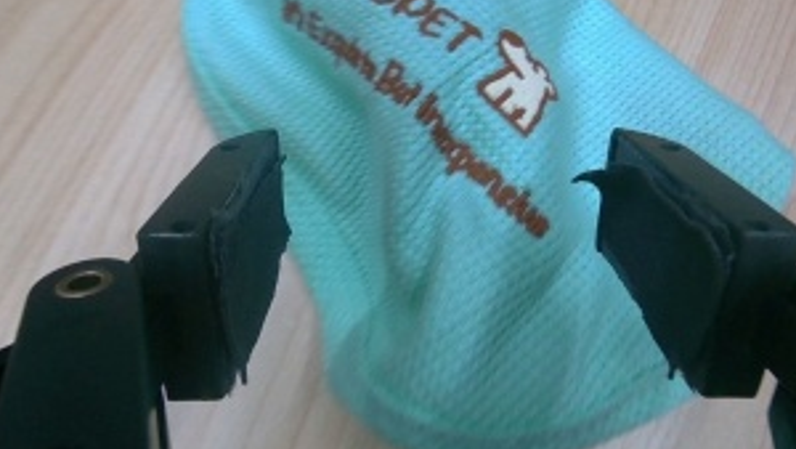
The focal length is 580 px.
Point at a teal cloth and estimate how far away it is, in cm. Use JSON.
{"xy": [404, 35], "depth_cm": 13.5}
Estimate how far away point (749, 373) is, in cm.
7.7
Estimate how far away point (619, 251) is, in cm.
10.0
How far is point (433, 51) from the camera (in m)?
0.132
